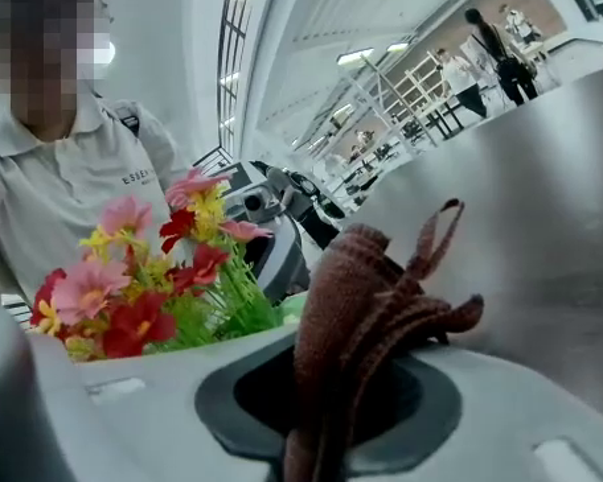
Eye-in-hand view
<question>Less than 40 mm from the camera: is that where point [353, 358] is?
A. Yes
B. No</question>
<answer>B</answer>
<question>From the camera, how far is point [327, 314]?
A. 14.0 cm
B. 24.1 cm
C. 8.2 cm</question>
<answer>C</answer>
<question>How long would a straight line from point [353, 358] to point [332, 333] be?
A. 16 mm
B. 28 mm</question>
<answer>A</answer>
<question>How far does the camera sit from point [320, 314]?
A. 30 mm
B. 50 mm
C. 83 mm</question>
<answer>C</answer>
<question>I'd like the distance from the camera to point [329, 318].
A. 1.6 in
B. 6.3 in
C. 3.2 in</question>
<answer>C</answer>
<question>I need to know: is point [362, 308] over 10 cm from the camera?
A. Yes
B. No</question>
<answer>B</answer>
